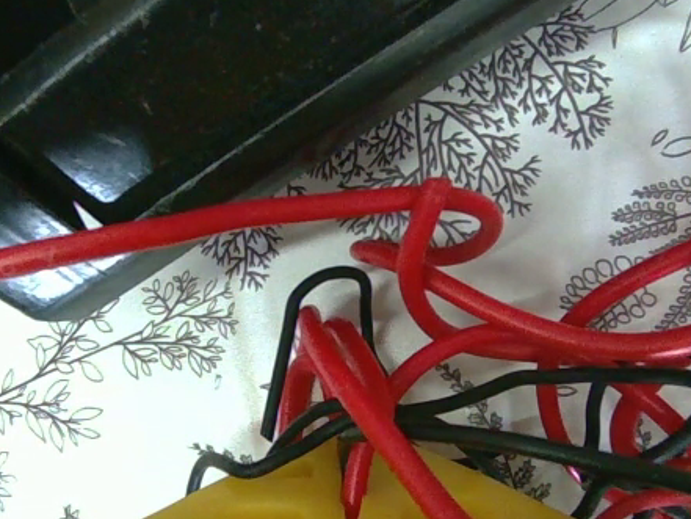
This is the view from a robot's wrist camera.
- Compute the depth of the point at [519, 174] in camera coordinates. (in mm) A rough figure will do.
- 93 millimeters
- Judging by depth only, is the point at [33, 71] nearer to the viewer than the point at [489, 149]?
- yes
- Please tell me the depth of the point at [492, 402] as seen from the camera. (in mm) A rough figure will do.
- 92 millimeters
